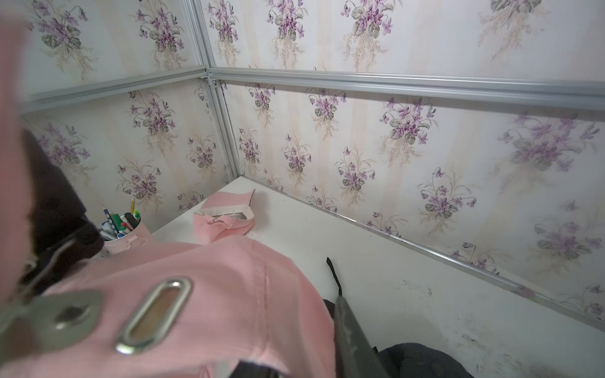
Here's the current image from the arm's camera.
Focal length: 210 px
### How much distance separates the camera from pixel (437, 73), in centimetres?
41.8 centimetres.

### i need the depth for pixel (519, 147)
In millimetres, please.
402 millimetres.

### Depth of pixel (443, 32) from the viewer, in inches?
15.2 inches.

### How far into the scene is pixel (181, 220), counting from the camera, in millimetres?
711 millimetres.

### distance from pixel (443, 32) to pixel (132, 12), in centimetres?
74.2 centimetres.

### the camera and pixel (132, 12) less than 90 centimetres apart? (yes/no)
Yes.

